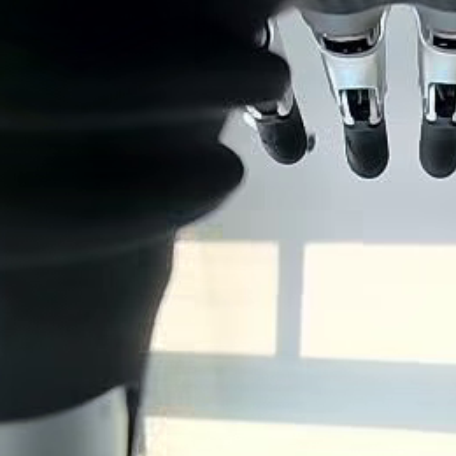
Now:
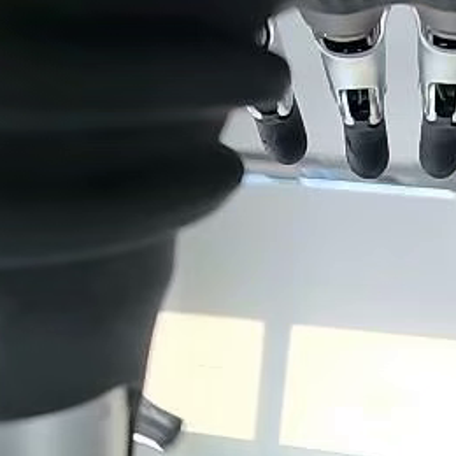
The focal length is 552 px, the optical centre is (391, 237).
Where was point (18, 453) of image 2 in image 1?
on the gripper
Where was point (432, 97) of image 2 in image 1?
on the gripper
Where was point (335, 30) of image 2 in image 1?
on the gripper
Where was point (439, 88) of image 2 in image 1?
on the gripper
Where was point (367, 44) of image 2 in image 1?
on the gripper
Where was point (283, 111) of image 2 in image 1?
on the gripper
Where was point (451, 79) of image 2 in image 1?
on the gripper
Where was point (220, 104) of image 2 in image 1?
on the gripper
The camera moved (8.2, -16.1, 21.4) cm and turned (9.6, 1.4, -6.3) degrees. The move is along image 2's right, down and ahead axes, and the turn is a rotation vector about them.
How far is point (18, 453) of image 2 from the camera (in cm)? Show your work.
Match in image 1: it moves with the camera, so can't triangulate
Estimated depth ≈ 6.3 cm
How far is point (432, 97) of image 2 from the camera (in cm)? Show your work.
Match in image 1: it moves with the camera, so can't triangulate
Estimated depth ≈ 16.3 cm
